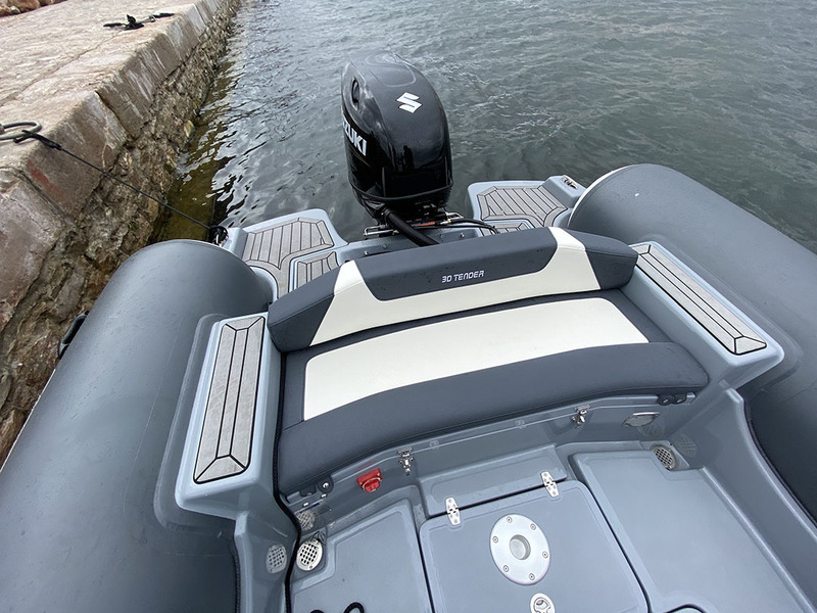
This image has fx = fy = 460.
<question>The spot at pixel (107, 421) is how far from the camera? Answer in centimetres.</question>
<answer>95.7cm</answer>
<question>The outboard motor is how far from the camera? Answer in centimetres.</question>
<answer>153.3cm</answer>
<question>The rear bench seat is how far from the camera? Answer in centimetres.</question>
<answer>119.6cm</answer>
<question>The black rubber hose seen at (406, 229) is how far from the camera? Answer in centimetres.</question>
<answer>159.5cm</answer>
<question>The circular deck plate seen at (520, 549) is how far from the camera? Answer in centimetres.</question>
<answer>108.1cm</answer>
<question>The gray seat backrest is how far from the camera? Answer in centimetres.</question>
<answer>122.8cm</answer>
